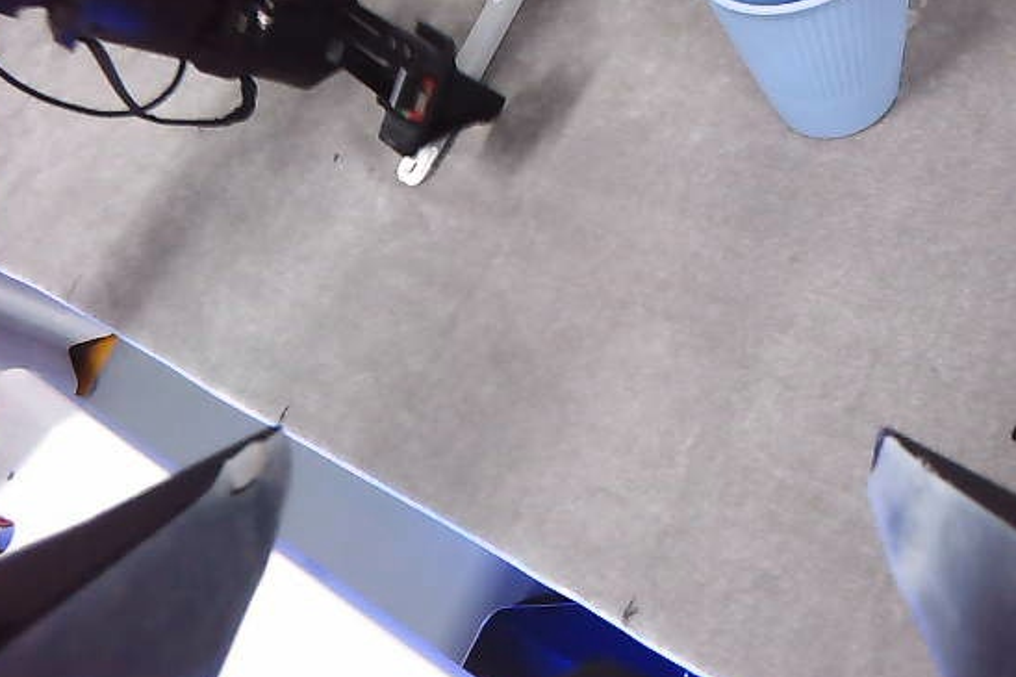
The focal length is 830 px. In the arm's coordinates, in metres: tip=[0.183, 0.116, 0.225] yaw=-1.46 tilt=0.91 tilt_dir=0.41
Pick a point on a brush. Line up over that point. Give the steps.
Brush: at (508, 2)
Spot straight below the gripper: (785, 613)
Gap right in the image ≈ -0.119 m
Gap up in the image ≈ 0.328 m
Image right, in the arm's axes = (cos(yaw), sin(yaw)) = (cos(-1.46), sin(-1.46)) = (0.111, -0.994)
Image up, in the arm's axes = (-sin(yaw), cos(yaw)) = (0.994, 0.111)
Move = gap right × image right + gap up × image up = -0.119 × (0.111, -0.994) + 0.328 × (0.994, 0.111) = (0.313, 0.155) m
Goal = tip + move = (0.183, 0.116) + (0.313, 0.155) = (0.496, 0.271) m
Distance to move = √(0.313² + 0.155²) = 0.349 m
Lined up already (within 0.02 m)? 0.349 ≥ 0.02, so no
